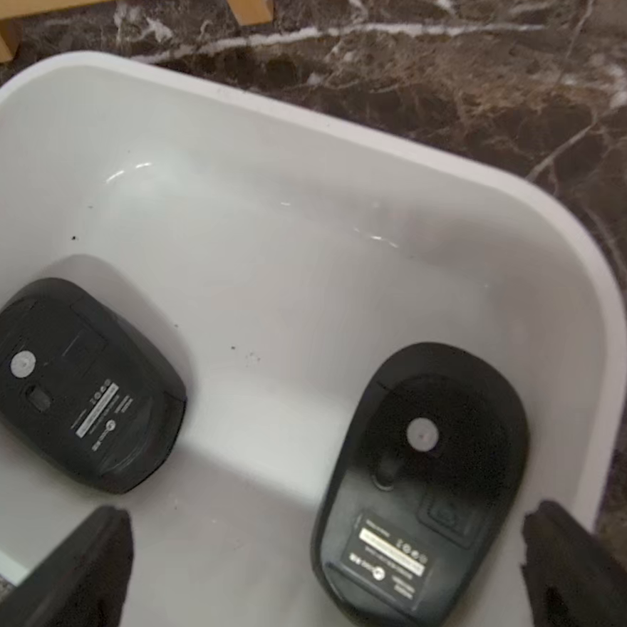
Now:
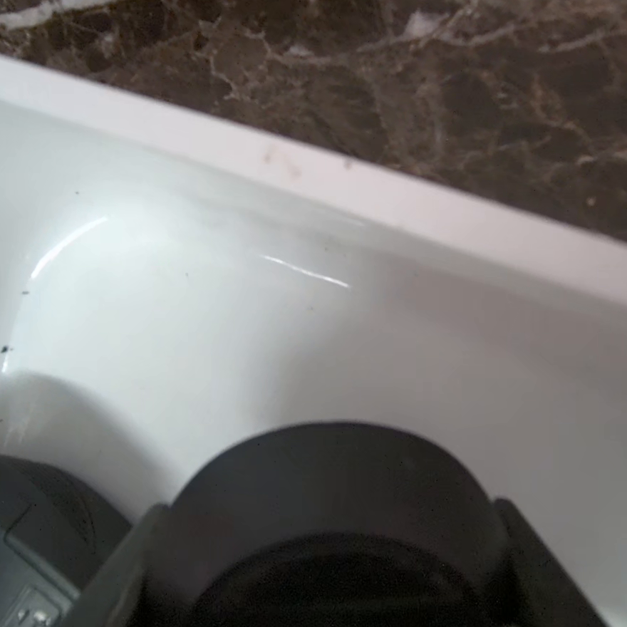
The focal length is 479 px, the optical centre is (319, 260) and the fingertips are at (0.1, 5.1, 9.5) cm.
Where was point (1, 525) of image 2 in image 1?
[69, 303]
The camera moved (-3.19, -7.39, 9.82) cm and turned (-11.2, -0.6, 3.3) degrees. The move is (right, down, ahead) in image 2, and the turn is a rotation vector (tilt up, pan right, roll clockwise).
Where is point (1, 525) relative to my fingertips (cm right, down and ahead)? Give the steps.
Match in image 1: (69, 303)
Lens distortion: small
With the camera's turn undone = (69, 303) rotated by (11.2, 0.6, -3.3) degrees = (76, 223)
Disparity in y = 223 - 525 = -302 px
Pixels from centre = 223 - 260 = -37 px
Depth = (focal length * move down - pixels from centre * move ahead) / disparity = (479 * (-7.39) - (-37) * 9.82) / (-302) = (-3539.81 - (-363.34)) / (-302) = -3176.47 / (-302) = 10.5 cm
Right of the camera: about -7.0 cm
Down from the camera: about 5.4 cm
Offset = (right, down, depth) - fingertips = (-7.0, 5.4, 10.5) - (0.1, 5.1, 9.5) = (-7.1, 0.3, 1.0) cm
Between the fingers? no
